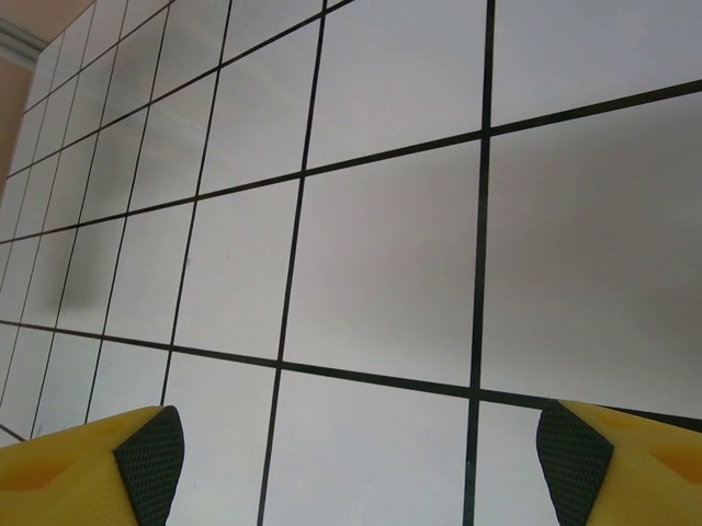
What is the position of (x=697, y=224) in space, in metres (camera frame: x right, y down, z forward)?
(0.101, -0.013, 0.125)

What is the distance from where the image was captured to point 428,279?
0.570 ft

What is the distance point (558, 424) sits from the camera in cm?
8.4

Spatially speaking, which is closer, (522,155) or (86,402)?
(522,155)

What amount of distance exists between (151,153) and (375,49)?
217 millimetres

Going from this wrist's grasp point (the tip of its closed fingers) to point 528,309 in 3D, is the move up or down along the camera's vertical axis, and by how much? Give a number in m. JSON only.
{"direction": "up", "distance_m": 0.020}

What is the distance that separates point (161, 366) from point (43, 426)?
0.185 m

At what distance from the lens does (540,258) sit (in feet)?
0.490

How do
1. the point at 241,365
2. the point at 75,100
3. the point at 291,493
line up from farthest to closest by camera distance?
the point at 75,100 > the point at 241,365 > the point at 291,493

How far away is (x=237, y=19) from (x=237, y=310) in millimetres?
215

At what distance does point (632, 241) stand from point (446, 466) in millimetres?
97

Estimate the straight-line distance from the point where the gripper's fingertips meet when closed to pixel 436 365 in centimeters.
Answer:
7.7

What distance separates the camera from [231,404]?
22.8cm

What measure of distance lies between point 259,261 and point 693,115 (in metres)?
0.194

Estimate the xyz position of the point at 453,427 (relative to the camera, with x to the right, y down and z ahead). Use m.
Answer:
(0.037, 0.058, 0.155)

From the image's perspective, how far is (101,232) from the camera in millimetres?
377

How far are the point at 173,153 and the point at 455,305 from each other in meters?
0.257

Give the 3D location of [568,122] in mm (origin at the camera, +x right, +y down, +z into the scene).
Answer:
(78, -52, 153)

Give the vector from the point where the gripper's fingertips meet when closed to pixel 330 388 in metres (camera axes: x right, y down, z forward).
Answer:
(-0.011, 0.019, 0.099)

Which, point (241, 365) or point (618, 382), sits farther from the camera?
point (241, 365)

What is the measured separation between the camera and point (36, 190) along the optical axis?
519 millimetres

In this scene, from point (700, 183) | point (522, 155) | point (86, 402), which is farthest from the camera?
point (86, 402)

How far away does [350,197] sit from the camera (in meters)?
0.208

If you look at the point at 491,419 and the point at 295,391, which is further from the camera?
the point at 295,391

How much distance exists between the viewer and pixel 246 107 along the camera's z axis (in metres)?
0.278

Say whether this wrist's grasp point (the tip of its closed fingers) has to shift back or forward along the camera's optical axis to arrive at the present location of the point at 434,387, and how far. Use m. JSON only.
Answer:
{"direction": "forward", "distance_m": 0.070}

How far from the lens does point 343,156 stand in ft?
0.711
